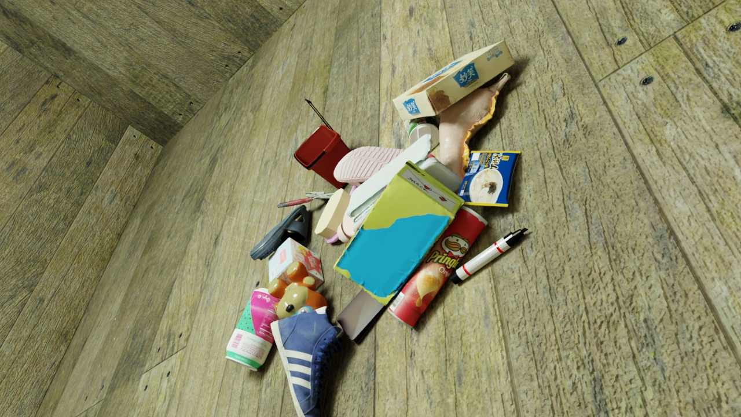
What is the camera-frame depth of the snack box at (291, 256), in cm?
118.8
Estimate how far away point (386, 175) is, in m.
0.918
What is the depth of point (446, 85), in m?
1.051
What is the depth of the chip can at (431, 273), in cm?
88.3
